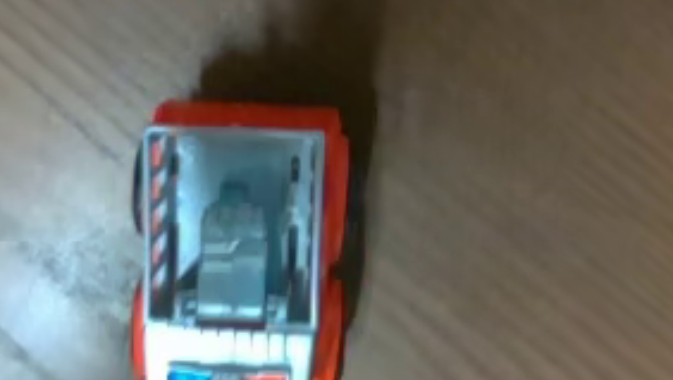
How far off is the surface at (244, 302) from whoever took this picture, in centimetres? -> 17.1 centimetres
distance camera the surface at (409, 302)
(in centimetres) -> 25.2 centimetres
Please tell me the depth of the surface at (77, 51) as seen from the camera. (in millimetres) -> 230 millimetres
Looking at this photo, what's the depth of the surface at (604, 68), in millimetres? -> 241 millimetres
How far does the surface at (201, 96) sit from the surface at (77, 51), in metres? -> 0.040 metres
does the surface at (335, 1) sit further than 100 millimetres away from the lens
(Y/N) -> Y
